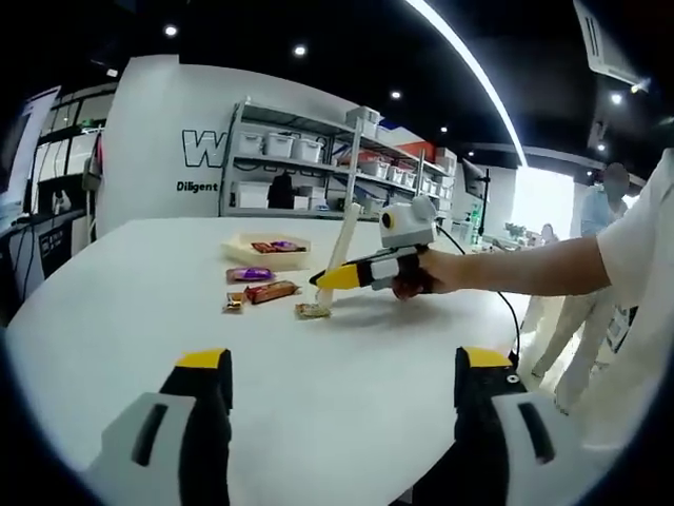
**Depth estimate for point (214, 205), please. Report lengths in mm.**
2310 millimeters

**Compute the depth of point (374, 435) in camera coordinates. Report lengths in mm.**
118 millimeters

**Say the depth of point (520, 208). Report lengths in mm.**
3837 millimeters

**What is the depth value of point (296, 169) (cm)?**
264.1 centimeters

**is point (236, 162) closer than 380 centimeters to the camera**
yes

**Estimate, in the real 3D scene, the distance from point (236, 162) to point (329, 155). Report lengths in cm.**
129.5 centimeters

